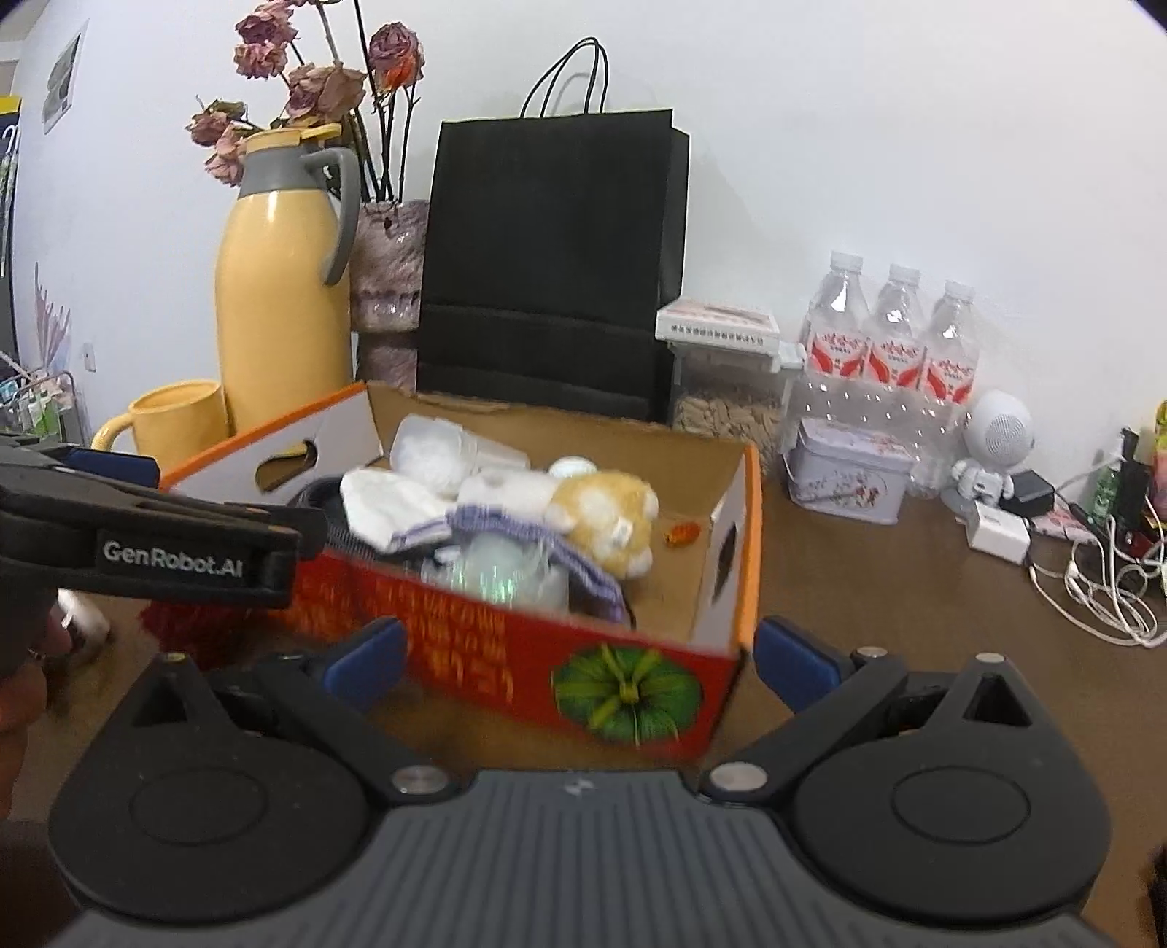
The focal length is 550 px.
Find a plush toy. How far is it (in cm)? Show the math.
Position in the image: (605, 511)
Opposite edges: (566, 479), (649, 545)
Apparent size = √((649 - 566)² + (545 - 479)²) = 106 px
Real size ≈ 5.3 cm
Depth = focal length × real size / apparent size = 550 × 5.3 / 106 = 27.5 cm
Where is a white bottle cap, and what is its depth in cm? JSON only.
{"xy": [840, 261], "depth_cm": 44.9}
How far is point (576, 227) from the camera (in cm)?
45.0
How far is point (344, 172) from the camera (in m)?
0.369
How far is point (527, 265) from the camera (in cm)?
48.1
